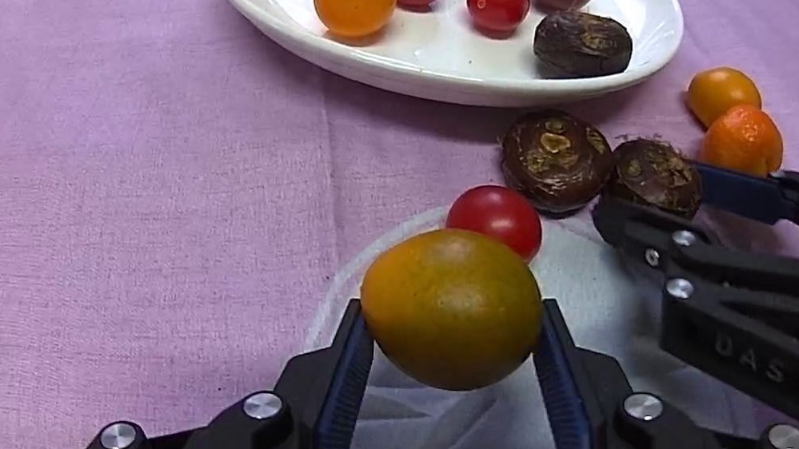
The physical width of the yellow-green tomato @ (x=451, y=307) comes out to 4 centimetres.
